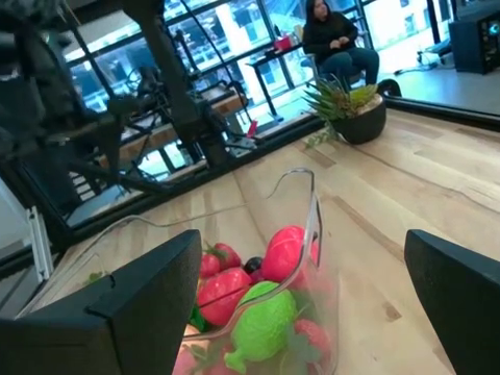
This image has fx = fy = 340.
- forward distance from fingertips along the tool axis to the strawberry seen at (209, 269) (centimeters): 18.7
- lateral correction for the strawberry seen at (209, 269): left
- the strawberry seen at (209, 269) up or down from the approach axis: down
